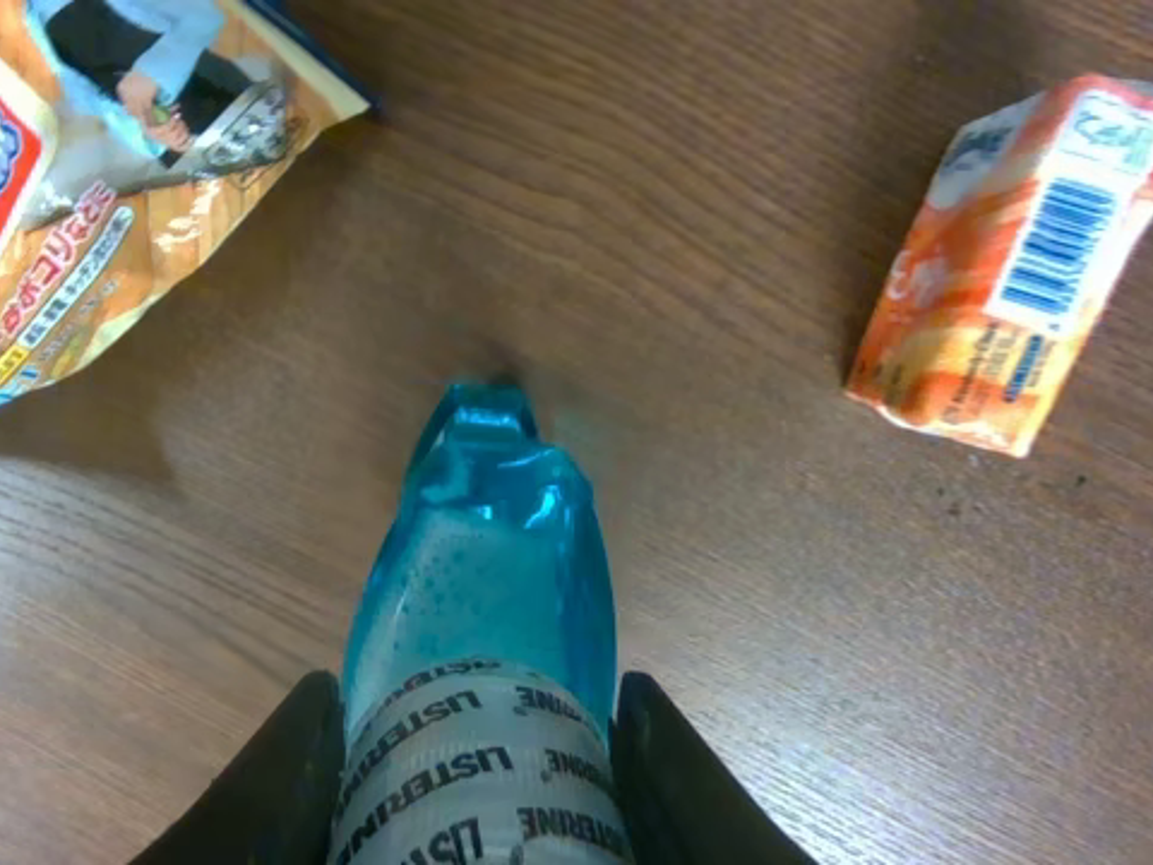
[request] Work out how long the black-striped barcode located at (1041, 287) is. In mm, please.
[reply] 26 millimeters or so.
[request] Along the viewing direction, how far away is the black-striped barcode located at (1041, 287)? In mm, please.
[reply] Around 158 millimeters.
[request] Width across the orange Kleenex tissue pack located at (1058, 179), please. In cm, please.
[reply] It measures about 4.6 centimeters.
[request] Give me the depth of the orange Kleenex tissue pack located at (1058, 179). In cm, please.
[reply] 15.4 centimeters.
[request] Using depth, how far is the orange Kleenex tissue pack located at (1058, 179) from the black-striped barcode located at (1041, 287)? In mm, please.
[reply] About 21 millimeters, straight-line.
